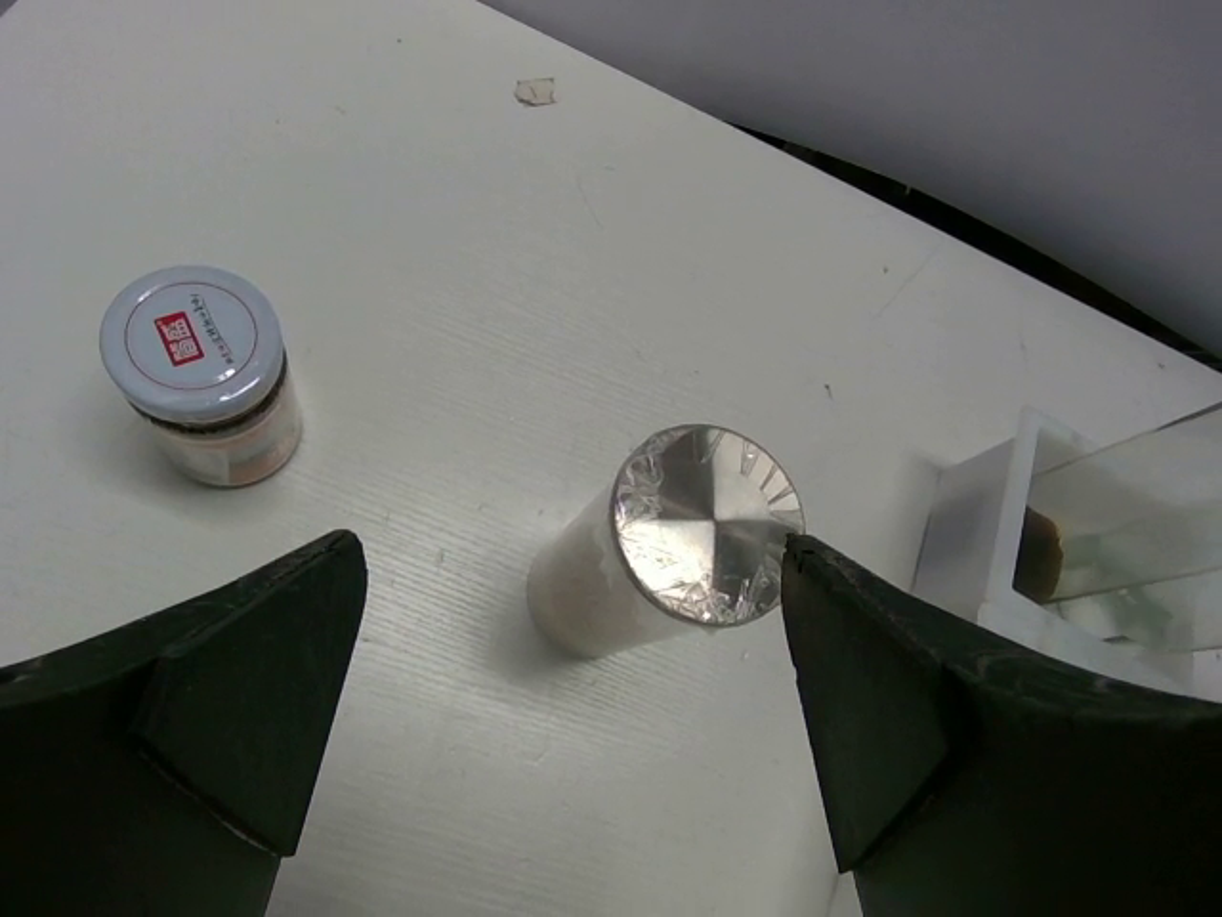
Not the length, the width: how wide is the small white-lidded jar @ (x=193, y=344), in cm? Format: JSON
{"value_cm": 5.7}
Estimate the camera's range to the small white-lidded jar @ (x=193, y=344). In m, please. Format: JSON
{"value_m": 0.273}
